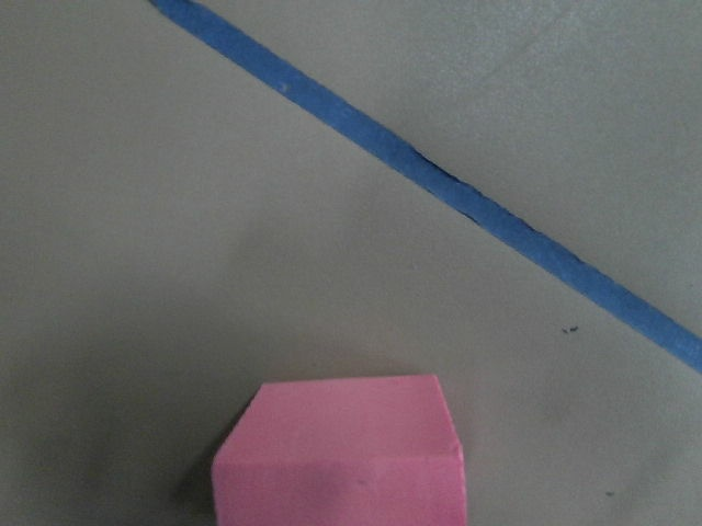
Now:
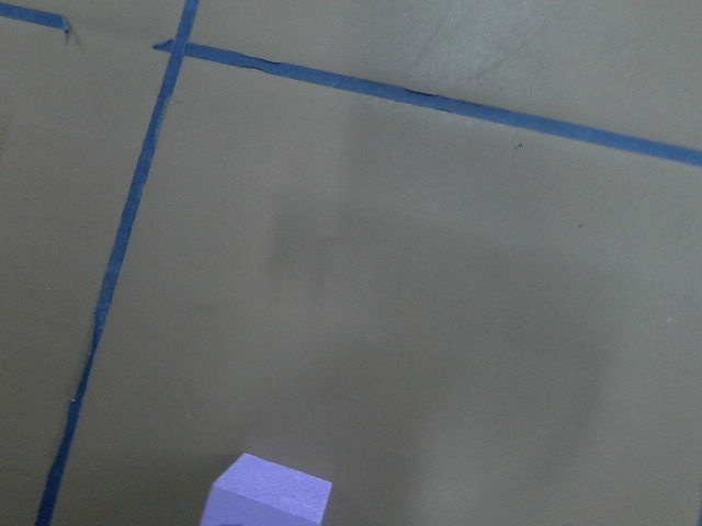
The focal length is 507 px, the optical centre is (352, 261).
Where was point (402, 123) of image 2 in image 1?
[383, 210]
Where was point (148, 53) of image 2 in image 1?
out of view
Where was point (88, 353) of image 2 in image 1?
out of view
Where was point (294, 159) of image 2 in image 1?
[165, 204]
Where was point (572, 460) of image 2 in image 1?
out of view
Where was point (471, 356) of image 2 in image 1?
out of view
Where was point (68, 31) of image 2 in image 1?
out of view
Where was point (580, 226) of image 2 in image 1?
[608, 491]
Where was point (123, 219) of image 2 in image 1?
out of view
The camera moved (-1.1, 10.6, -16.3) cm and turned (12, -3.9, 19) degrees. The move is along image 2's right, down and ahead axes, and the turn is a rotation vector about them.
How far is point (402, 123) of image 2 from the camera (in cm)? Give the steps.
Same point in image 1: (383, 210)
Lens distortion: small
With the camera's turn undone = (383, 210) rotated by (-12, 3.9, -19) degrees = (416, 302)
Shift in y = 302 − 123 = 179 px
Pixels from centre = 302 − 261 = 41 px
Depth = (focal length × move down − pixels from centre × move ahead) ÷ shift = (507 × 10.6 − 41 × (-16.3)) ÷ 179 = (5374.2 − (-668.3)) ÷ 179 = 6042.5 ÷ 179 = 33.8 cm
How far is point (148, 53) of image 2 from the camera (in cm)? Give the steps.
Same point in image 1: out of view, so can't triangulate
Depth ≈ 35.5 cm
